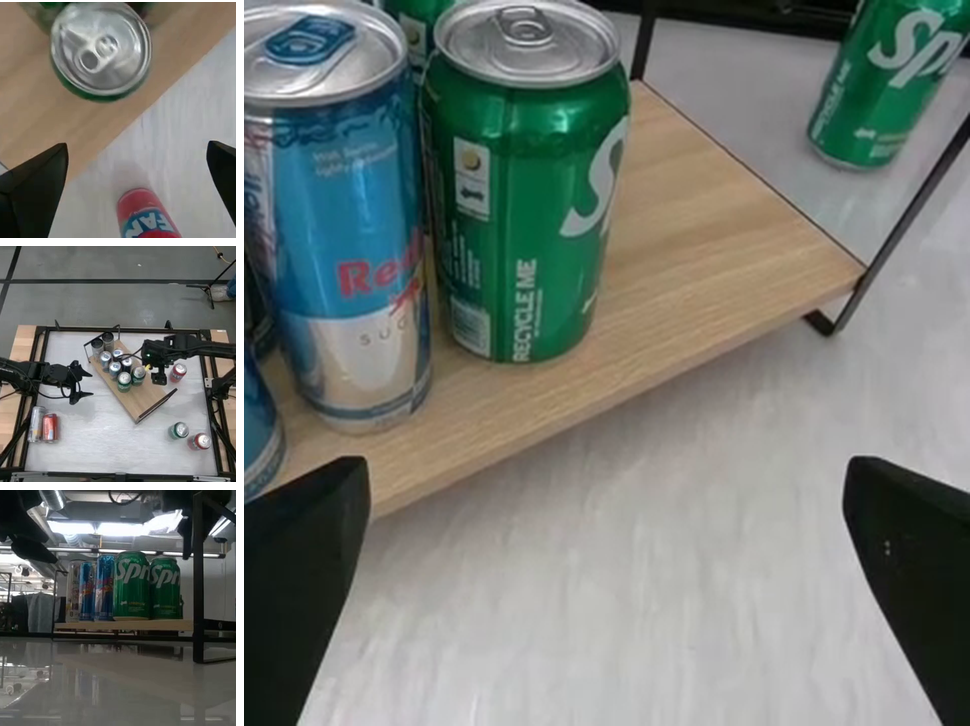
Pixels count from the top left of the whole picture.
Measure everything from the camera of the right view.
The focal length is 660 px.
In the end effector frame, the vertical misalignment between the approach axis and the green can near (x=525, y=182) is 41 mm up.
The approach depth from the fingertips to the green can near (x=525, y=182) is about 102 mm.
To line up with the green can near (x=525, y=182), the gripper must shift left.
